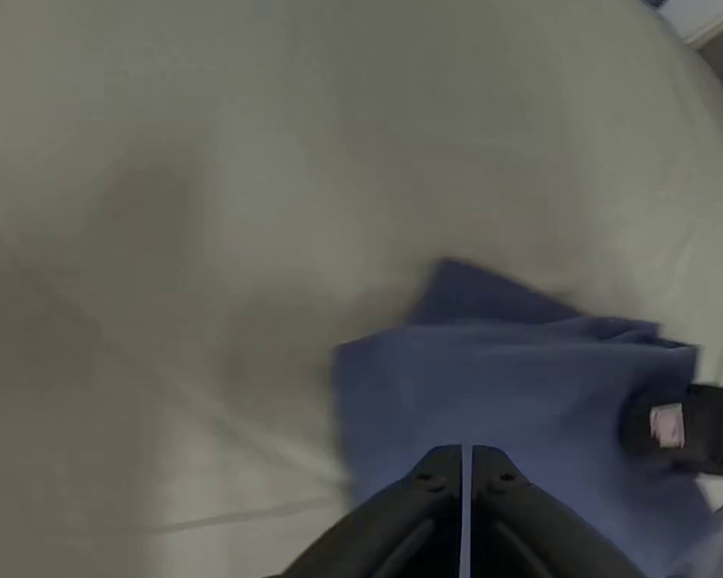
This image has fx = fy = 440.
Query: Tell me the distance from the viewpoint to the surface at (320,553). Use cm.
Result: Roughly 7.0 cm from the viewpoint.
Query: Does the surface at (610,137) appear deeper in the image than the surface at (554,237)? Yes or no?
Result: Yes.
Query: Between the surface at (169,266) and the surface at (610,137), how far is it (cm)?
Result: I get 41.1 cm.
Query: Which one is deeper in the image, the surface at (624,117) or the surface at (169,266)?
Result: The surface at (624,117) is more distant.
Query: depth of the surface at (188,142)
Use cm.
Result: 19.1 cm or so.
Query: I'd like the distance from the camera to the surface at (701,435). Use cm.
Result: It's 16.5 cm away.
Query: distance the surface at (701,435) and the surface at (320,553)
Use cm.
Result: They're about 20.3 cm apart.
